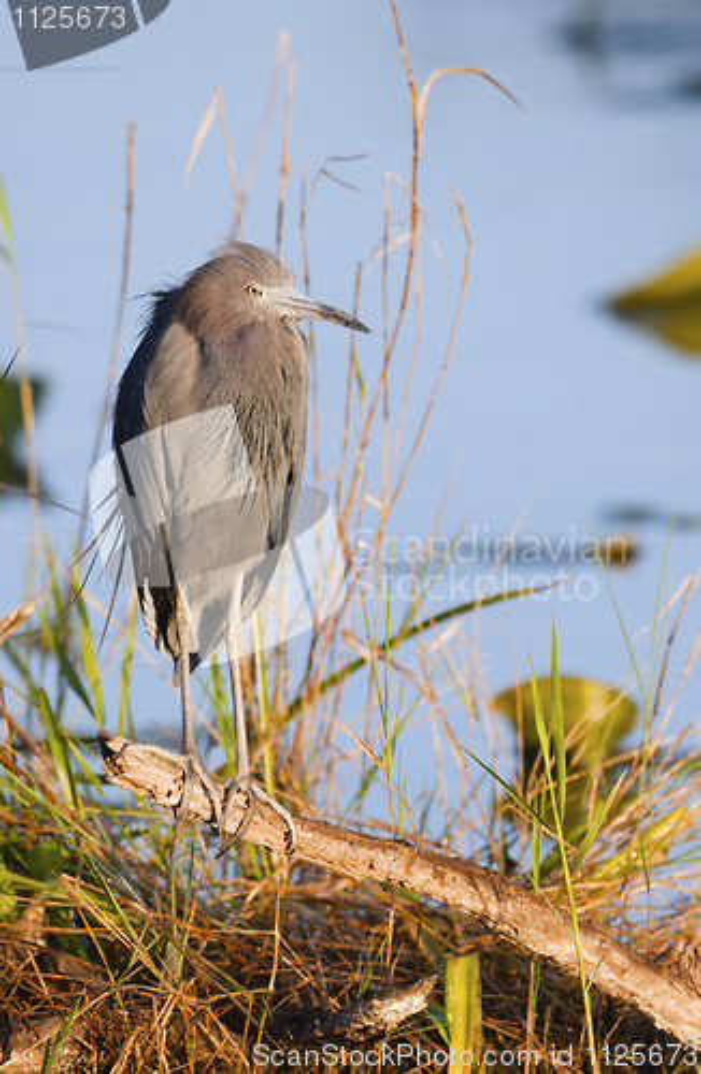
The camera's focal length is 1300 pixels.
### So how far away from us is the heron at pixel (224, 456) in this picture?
about 34.7 inches

